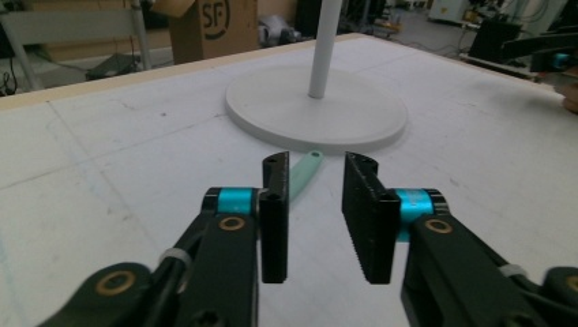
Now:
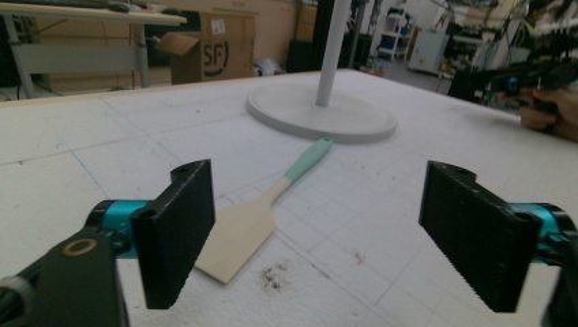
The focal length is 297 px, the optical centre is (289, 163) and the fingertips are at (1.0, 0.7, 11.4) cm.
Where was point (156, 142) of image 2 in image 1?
[99, 171]
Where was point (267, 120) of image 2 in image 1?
[245, 125]
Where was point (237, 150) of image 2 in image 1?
[200, 178]
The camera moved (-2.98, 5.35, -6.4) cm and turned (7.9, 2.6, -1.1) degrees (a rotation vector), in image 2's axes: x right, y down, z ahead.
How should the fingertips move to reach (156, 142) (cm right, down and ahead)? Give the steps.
Same point in image 1: (99, 171)
Lens distortion: small
Corrected for the turn = (99, 171) rotated by (-7.9, -2.6, 1.1) degrees = (76, 209)
Shift in x = 76 − 156 = -80 px
Pixels from centre = 76 − 289 = -213 px
Depth = (focal length × move right − pixels from centre × move ahead) ÷ shift = (297 × (-2.98) − (-213) × (-6.4)) ÷ (-80) = (-885.06 − 1363.2) ÷ (-80) = -2248.26 ÷ (-80) = 28.1 cm
Right of the camera = (x − centre x) × depth ÷ focal length = (156 − 289) × 28.1 ÷ 297 = -12.6 cm
Down from the camera = (y − centre y) × depth ÷ focal length = (142 − 163) × 28.1 ÷ 297 = -2.0 cm
From the fingertips = (right, down, depth) − fingertips = (-12.6, -2.0, 28.1) − (1.0, 0.7, 11.4) = (-13.6, -2.7, 16.7) cm
Would the fingertips close on that exact spot? no
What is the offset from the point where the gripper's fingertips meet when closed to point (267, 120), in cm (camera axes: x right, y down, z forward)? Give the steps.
Same point in image 1: (245, 125)
Lens distortion: small
Corrected for the turn = (245, 125) rotated by (-7.9, -2.6, 1.1) degrees = (232, 165)
Shift in y = 165 − 120 = 45 px
Pixels from centre = 165 − 163 = 2 px
Depth = (focal length × move down − pixels from centre × move ahead) ÷ shift = (297 × 5.35 − 2 × (-6.4)) ÷ 45 = (1588.95 − (-12.8)) ÷ 45 = 1601.75 ÷ 45 = 35.6 cm
Right of the camera = (x − centre x) × depth ÷ focal length = (267 − 289) × 35.6 ÷ 297 = -2.6 cm
Down from the camera = (y − centre y) × depth ÷ focal length = (120 − 163) × 35.6 ÷ 297 = -5.2 cm
From the fingertips = (right, down, depth) − fingertips = (-2.6, -5.2, 35.6) − (1.0, 0.7, 11.4) = (-3.6, -5.9, 24.2) cm
Would the fingertips close on that exact spot? no
